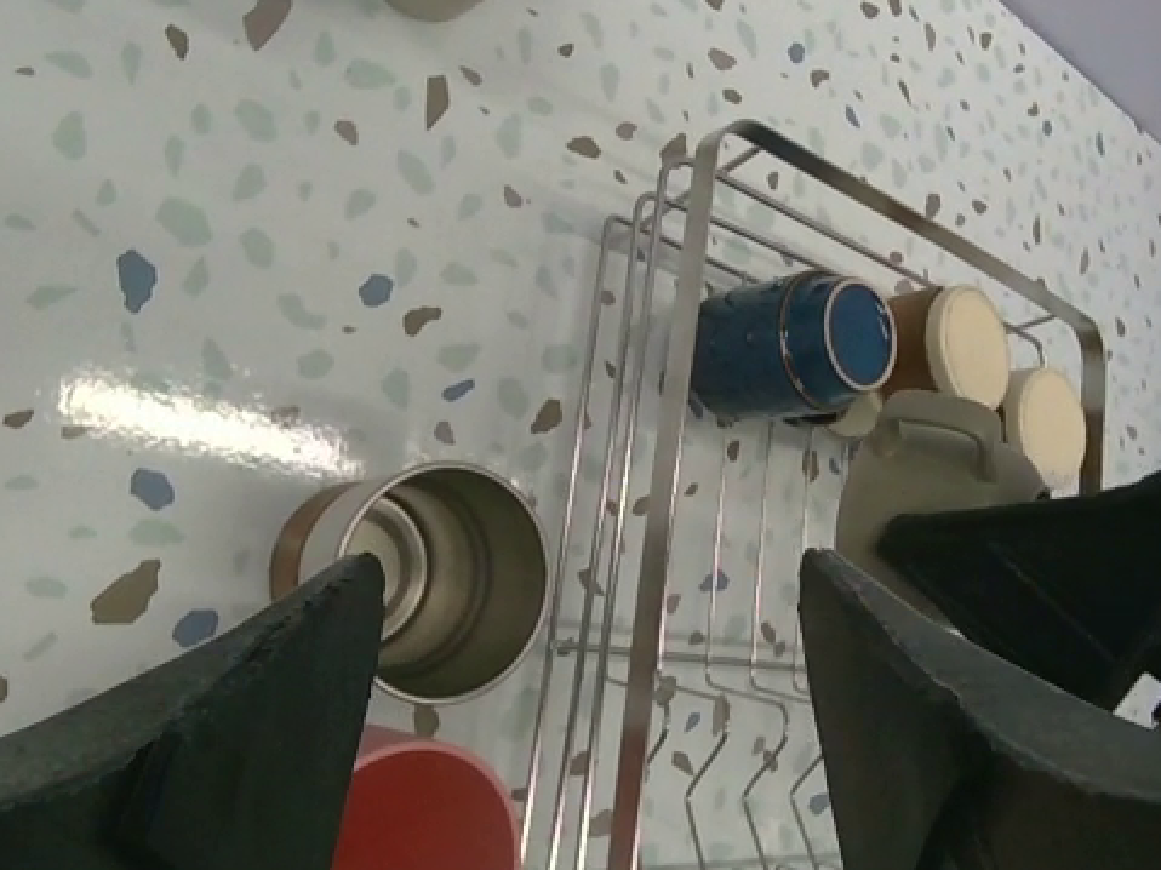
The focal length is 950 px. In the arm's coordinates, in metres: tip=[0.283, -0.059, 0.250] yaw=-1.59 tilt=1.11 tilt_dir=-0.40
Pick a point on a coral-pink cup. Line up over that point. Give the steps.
Coral-pink cup: pixel (427, 863)
Where the gripper would land: (208, 550)
Offset right in the image ~ 0.056 m
Offset up in the image ~ -0.098 m
Image right, in the arm's axes = (cos(yaw), sin(yaw)) = (cos(-1.59), sin(-1.59)) = (-0.019, -1.000)
Image up, in the arm's axes = (-sin(yaw), cos(yaw)) = (1.000, -0.019)
Move = offset right * image right + offset up * image up = 0.056 * (-0.019, -1.000) + (-0.098) * (1.000, -0.019) = (-0.099, -0.054) m
Target = tip + move = (0.283, -0.059) + (-0.099, -0.054) = (0.184, -0.113) m
Distance to move = sqrt((-0.099)**2 + (-0.054)**2) = 0.113 m
Lined up already (within 0.02 m)? 0.113 >= 0.02, so no
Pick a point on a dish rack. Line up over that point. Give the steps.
Dish rack: pixel (682, 861)
Where the gripper would land: (208, 550)
Offset right in the image ~ 0.226 m
Offset up in the image ~ -0.150 m
Image right, in the arm's axes = (cos(yaw), sin(yaw)) = (cos(-1.59), sin(-1.59)) = (-0.019, -1.000)
Image up, in the arm's axes = (-sin(yaw), cos(yaw)) = (1.000, -0.019)
Move = offset right * image right + offset up * image up = 0.226 * (-0.019, -1.000) + (-0.150) * (1.000, -0.019) = (-0.154, -0.223) m
Target = tip + move = (0.283, -0.059) + (-0.154, -0.223) = (0.129, -0.282) m
Distance to move = sqrt((-0.154)**2 + (-0.223)**2) = 0.271 m
Lined up already (within 0.02 m)? 0.271 >= 0.02, so no
